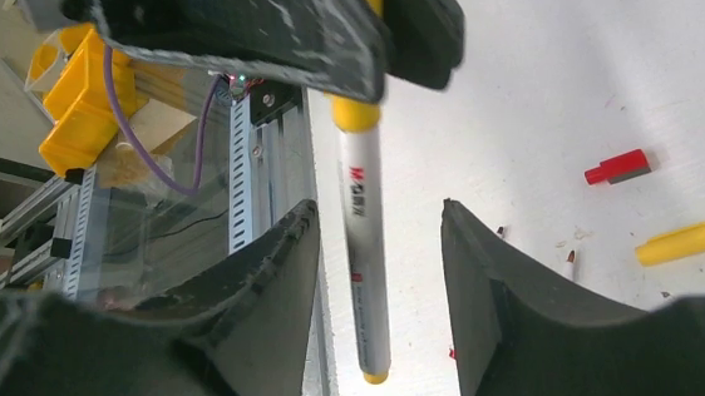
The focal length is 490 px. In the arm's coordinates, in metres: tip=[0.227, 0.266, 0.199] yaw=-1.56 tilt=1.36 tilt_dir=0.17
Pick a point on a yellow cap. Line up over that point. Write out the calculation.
Yellow cap: pixel (700, 237)
Going straight down, the gripper lands at: (569, 288)
Offset right in the image ≈ 0.071 m
Offset up in the image ≈ 0.016 m
Image right, in the arm's axes = (cos(yaw), sin(yaw)) = (cos(-1.56), sin(-1.56)) = (0.011, -1.000)
Image up, in the arm's axes = (-sin(yaw), cos(yaw)) = (1.000, 0.011)
Move = offset right * image right + offset up * image up = 0.071 * (0.011, -1.000) + 0.016 * (1.000, 0.011) = (0.017, -0.071) m
Goal = tip + move = (0.227, 0.266) + (0.017, -0.071) = (0.244, 0.195) m
Length of the move = sqrt(0.017^2 + (-0.071)^2) = 0.073 m
Lined up before the move (within 0.02 m)? 0.073 >= 0.02, so no
